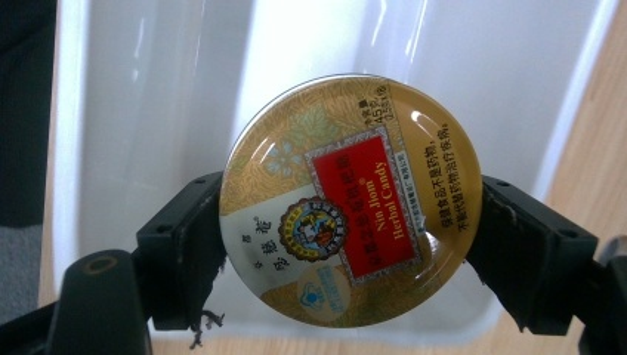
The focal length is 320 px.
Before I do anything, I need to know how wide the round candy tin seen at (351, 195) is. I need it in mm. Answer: 66 millimetres
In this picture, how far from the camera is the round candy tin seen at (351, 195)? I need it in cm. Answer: 7.9 centimetres
